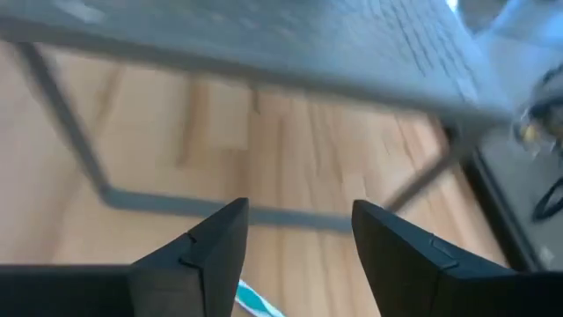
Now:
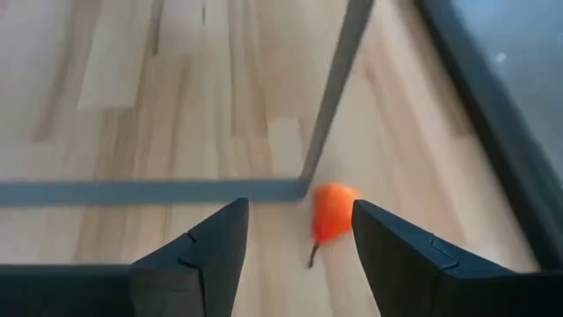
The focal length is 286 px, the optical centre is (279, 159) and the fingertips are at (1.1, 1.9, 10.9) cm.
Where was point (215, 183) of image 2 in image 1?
[311, 215]
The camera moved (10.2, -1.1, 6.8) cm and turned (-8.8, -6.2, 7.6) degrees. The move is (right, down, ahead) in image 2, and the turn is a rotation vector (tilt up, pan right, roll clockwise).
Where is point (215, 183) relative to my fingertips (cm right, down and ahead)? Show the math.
In image 1: (311, 215)
Lens distortion: small
Corrected for the turn = (311, 215) rotated by (8.8, 6.2, -7.6) degrees = (346, 164)
Disparity in x = 346 - 215 = 131 px
Pixels from centre = 346 - 279 = 67 px
Depth = (focal length · move right - pixels from centre · move ahead) / disparity = (286 · 10.2 - 67 · 6.8) / 131 = (2917.2 - 455.6) / 131 = 2461.6 / 131 = 18.8 cm
Right of the camera = (x - centre x) · depth / focal length = (215 - 279) · 18.8 / 286 = -4.2 cm
Down from the camera = (y - centre y) · depth / focal length = (183 - 159) · 18.8 / 286 = 1.6 cm
From the fingertips = (right, down, depth) - fingertips = (-4.2, 1.6, 18.8) - (1.1, 1.9, 10.9) = (-5.3, -0.3, 7.9) cm
Between the fingers? no
